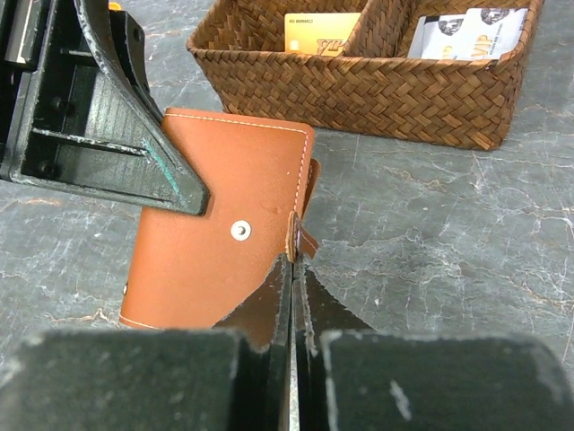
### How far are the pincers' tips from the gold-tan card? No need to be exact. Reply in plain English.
28 centimeters, roughly.

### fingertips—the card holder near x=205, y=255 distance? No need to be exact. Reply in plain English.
The fingertips are 5 centimeters from the card holder.

